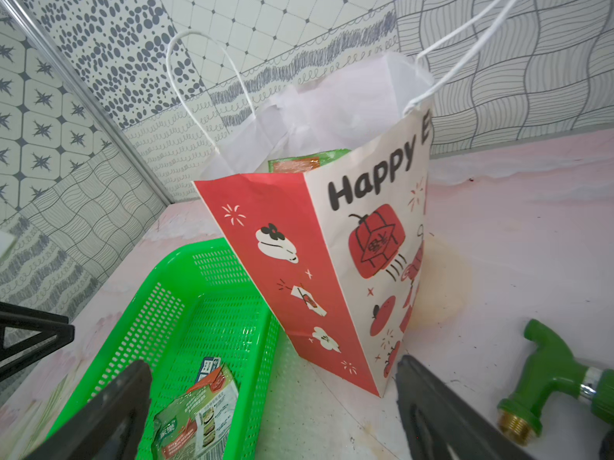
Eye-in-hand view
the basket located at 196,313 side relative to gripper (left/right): Left.
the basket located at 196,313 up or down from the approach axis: Down.
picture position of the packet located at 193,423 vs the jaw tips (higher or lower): Lower.
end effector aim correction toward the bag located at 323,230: 1.3 inches to the right, 0.5 inches up.
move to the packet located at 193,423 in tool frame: 3.9 inches to the left, 11.1 inches down, 5.1 inches forward.
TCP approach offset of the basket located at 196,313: 11.9 inches.
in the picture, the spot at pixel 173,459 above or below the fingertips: Below.
